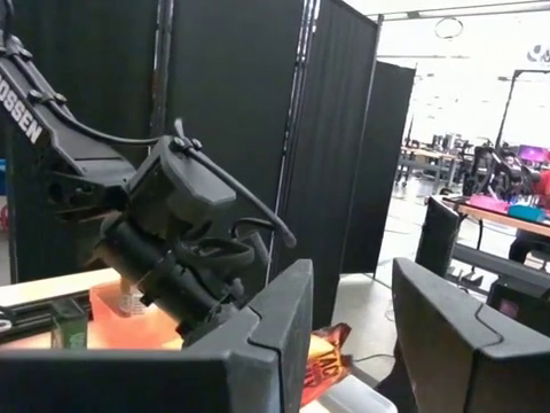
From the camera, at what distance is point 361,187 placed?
8.466ft

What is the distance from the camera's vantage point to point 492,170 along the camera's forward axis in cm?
256.5

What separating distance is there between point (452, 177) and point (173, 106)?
3.617m

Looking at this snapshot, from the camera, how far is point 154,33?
1.184 m

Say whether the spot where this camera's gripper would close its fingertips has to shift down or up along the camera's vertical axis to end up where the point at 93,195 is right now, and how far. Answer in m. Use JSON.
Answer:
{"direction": "up", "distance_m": 0.028}

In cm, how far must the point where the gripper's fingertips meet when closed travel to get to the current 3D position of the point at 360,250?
281.3

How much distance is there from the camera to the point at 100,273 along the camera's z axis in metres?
0.791

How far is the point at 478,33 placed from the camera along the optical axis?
3.606 meters

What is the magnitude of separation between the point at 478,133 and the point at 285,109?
327.0cm

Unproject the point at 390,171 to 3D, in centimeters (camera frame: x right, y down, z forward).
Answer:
(86.3, -26.1, 270.2)

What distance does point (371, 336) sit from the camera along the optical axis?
2275 mm

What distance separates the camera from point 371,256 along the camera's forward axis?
2953 millimetres

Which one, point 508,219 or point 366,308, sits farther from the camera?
point 366,308

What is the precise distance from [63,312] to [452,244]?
1372 millimetres

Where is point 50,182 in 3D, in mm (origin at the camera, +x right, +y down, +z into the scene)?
(-191, -20, 338)

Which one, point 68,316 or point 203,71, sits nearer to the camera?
point 68,316

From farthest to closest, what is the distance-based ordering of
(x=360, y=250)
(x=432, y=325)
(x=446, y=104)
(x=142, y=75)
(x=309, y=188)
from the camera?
(x=446, y=104) > (x=360, y=250) > (x=309, y=188) > (x=142, y=75) > (x=432, y=325)

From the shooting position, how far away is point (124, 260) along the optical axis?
1.099 ft

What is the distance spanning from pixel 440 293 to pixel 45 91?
0.426m

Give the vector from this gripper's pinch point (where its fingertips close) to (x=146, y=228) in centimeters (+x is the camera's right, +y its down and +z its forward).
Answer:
(-13.3, 0.0, 22.9)

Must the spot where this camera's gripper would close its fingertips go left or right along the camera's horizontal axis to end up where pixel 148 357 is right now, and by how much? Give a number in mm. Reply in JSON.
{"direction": "left", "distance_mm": 34}

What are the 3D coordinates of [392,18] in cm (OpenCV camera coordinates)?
(119.2, -190.0, 364.9)

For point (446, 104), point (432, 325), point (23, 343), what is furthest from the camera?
point (446, 104)

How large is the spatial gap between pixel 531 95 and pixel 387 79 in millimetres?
1742

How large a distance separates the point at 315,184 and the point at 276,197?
215 mm

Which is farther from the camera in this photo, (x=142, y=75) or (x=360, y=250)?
(x=360, y=250)

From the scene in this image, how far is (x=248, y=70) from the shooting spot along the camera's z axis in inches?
52.85
